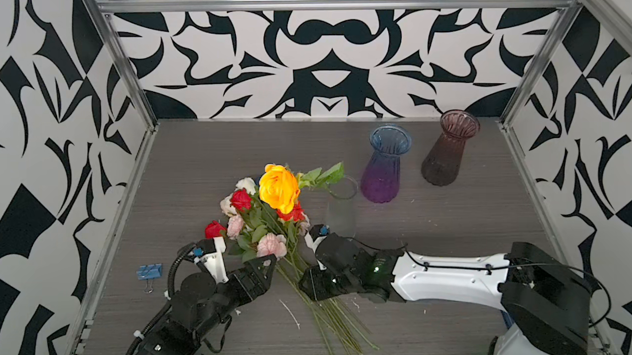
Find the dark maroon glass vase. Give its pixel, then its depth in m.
(441, 164), 1.022 m
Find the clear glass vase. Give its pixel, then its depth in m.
(341, 208), 0.885 m
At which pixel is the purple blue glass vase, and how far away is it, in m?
(389, 142), 0.938 m
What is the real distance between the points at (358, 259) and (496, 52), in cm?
79.8
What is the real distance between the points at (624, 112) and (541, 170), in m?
0.388
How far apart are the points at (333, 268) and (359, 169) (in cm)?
40.6
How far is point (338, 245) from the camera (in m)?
0.651
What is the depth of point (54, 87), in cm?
83.2
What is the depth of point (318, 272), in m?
0.753
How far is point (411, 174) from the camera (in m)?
1.080
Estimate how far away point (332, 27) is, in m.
1.044
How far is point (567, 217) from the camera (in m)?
1.005
